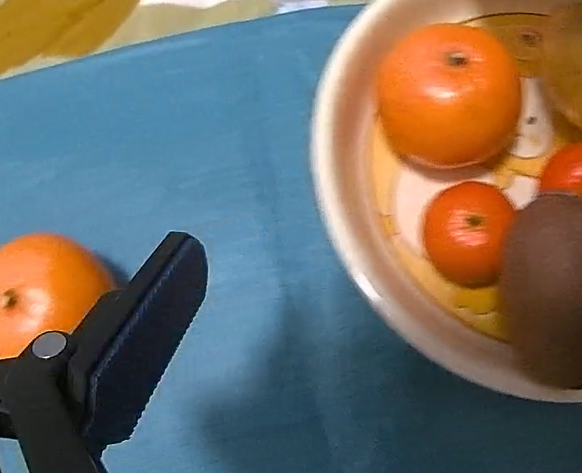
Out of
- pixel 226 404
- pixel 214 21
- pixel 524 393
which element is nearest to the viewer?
pixel 524 393

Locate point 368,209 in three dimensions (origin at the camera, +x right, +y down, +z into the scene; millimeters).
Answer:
(29, -10, 190)

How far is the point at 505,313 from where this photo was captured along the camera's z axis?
149 millimetres

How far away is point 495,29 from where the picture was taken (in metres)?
0.210

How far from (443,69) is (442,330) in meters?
0.090

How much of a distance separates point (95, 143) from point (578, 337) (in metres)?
0.213

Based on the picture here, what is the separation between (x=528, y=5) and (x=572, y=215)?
0.130m

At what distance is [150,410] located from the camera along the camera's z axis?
193mm

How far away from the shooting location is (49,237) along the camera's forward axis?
0.585ft

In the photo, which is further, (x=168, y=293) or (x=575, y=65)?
(x=575, y=65)

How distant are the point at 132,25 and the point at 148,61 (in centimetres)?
26.1

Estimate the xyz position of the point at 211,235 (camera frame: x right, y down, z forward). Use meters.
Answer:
(-0.033, 0.001, 0.209)

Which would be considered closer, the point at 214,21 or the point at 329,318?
the point at 329,318

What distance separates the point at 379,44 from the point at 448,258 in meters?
0.091

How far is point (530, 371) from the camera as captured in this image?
0.145 meters

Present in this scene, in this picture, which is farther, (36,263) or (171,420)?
(171,420)

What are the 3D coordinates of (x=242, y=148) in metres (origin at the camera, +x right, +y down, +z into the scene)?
(-0.021, -0.037, 0.218)

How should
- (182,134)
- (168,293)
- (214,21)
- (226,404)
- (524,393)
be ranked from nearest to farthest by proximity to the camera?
(168,293) < (524,393) < (226,404) < (182,134) < (214,21)

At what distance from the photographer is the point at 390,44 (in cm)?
19.6

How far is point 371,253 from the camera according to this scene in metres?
0.172

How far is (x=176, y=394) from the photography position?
0.193 meters

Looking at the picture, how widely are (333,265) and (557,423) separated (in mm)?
109

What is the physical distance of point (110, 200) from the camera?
219 millimetres
